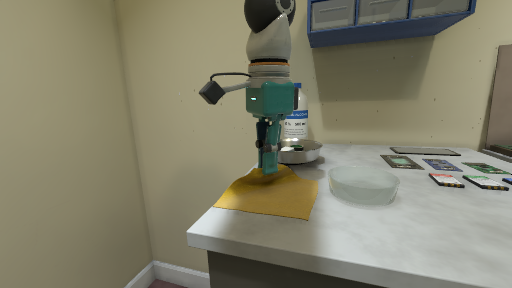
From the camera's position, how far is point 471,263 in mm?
192

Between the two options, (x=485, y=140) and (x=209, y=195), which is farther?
(x=209, y=195)

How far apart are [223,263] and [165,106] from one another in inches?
29.83

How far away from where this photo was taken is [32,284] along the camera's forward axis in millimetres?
640

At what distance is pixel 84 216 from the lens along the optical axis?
2.543 ft

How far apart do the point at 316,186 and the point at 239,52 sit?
22.51 inches

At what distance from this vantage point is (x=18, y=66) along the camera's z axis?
0.60m

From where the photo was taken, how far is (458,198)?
12.26 inches

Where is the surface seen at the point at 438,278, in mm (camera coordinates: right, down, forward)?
(156, 115, 179)

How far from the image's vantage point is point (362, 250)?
21.3 cm

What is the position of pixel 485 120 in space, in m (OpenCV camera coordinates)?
(0.630, -0.065, 0.576)

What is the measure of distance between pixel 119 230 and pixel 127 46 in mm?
788

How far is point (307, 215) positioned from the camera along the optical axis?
0.909 feet

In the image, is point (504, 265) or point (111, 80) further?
point (111, 80)

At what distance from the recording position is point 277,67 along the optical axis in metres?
0.29

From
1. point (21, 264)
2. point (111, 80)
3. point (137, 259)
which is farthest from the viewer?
point (137, 259)

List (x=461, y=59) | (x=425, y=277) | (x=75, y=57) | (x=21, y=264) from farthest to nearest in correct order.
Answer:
(x=75, y=57)
(x=21, y=264)
(x=461, y=59)
(x=425, y=277)

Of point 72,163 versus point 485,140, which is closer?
point 485,140

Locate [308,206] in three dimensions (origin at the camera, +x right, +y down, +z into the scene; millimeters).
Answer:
(75, 90, 300)

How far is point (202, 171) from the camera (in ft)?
2.94

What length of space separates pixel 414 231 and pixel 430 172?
0.818ft

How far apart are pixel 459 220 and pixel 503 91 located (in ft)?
1.76

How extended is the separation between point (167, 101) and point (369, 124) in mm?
768
